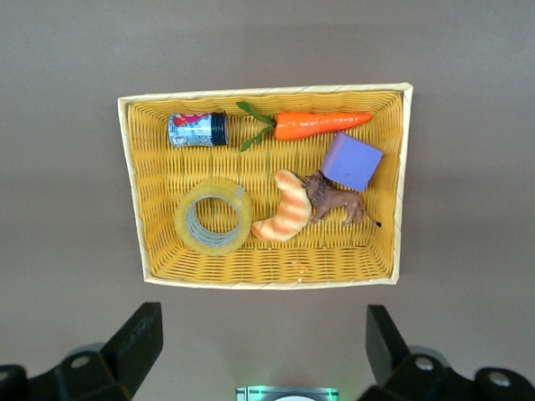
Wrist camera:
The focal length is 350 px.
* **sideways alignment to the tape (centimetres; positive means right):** -11.2
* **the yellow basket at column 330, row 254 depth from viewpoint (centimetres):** 56.6
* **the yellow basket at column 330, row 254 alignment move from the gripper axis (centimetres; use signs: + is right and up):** [8.0, -9.7]
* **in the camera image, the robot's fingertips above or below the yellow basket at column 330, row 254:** below
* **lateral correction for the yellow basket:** right
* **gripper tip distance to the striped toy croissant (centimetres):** 37.4
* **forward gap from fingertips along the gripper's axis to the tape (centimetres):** 36.4
